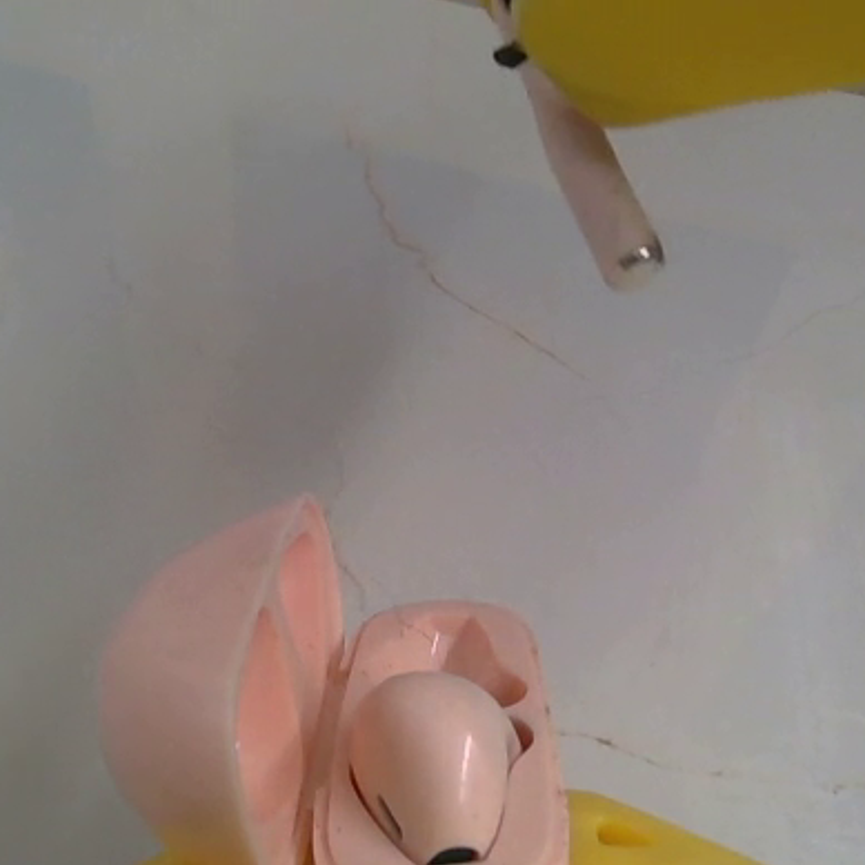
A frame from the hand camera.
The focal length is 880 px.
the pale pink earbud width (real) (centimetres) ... 1.3
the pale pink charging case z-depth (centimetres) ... 6.0
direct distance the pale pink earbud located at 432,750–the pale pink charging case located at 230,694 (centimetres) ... 1.5
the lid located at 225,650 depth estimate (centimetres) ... 6.4
